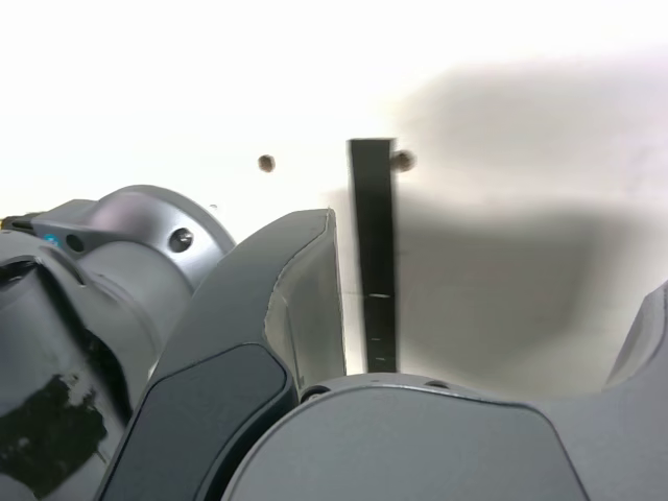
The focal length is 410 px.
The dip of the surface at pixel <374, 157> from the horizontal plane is 0°.
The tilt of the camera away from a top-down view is 34°.
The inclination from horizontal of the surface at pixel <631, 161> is 0°.
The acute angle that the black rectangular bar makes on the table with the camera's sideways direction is 85°.
